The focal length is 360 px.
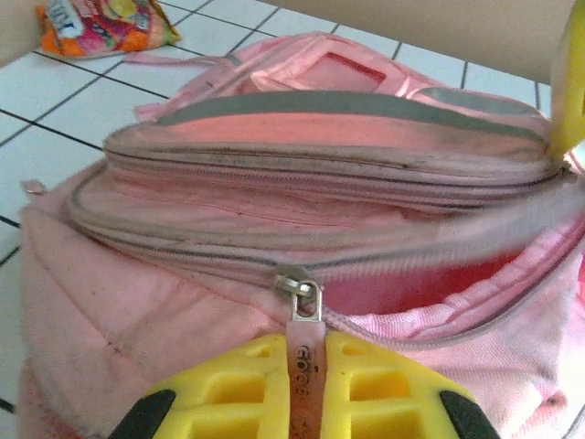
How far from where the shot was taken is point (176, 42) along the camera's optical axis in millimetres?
475

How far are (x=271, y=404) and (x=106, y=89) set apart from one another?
1.422 feet

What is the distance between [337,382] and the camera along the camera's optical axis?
2.69 inches

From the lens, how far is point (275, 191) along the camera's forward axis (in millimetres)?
130

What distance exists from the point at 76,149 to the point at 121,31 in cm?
18.2

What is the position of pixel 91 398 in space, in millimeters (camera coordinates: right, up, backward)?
(-63, -56, -114)

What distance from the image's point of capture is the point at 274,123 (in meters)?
0.166

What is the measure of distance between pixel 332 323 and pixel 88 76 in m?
0.444

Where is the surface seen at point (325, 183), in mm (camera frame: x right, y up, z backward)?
(12, 13, -121)

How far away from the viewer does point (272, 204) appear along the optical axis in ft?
0.426

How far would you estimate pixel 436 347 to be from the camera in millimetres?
107

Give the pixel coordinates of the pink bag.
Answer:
(165,312)

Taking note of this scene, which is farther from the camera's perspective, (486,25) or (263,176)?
(486,25)

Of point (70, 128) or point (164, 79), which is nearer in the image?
point (70, 128)

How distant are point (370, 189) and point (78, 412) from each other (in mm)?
119

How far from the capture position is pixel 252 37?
50.5 centimetres

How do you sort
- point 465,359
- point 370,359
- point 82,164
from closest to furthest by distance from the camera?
point 370,359 < point 465,359 < point 82,164

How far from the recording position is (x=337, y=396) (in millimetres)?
64
